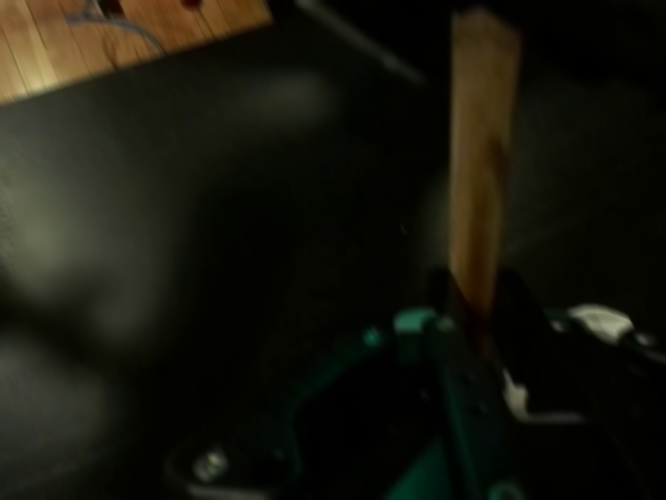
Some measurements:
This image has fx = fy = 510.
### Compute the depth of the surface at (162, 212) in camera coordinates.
309 millimeters

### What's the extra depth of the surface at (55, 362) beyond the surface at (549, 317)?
151 millimeters

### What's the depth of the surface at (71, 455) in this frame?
267 millimeters

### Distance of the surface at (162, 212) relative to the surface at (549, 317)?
241 millimeters

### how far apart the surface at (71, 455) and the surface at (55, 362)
48 millimeters

